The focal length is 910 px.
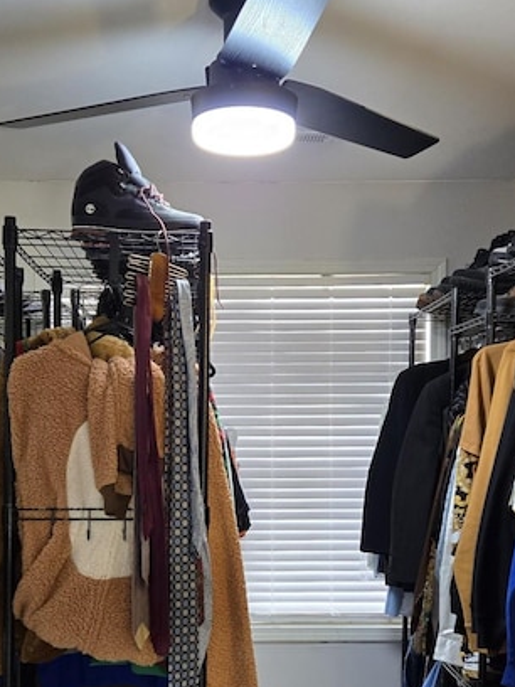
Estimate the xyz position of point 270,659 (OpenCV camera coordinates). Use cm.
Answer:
(5, 134, 374)

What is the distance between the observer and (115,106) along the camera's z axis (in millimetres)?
2418

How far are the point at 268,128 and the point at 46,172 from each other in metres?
1.59

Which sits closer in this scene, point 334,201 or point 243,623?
point 243,623

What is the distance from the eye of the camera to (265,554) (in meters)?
3.83

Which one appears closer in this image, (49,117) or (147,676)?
(147,676)

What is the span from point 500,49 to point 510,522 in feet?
4.50

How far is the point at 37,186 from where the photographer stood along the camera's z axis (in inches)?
151

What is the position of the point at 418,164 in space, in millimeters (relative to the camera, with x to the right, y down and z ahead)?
(636, -698, 3769)

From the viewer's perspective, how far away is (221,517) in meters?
2.09

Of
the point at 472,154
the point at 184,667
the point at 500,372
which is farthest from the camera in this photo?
the point at 472,154

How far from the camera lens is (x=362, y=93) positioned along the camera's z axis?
309cm

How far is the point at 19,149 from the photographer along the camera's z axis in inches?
138

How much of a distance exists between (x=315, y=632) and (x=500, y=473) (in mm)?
1701

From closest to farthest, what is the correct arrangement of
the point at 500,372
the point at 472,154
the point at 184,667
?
the point at 184,667
the point at 500,372
the point at 472,154

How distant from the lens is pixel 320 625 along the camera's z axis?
377cm

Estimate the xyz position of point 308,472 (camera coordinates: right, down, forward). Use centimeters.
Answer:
(22, 55, 386)

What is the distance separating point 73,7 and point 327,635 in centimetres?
257

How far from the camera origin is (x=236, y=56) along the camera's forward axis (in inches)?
87.9

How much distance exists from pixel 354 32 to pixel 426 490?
1455mm

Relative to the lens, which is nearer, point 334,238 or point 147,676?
point 147,676

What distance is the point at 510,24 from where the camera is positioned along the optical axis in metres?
2.63

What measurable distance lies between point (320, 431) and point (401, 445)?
547 mm
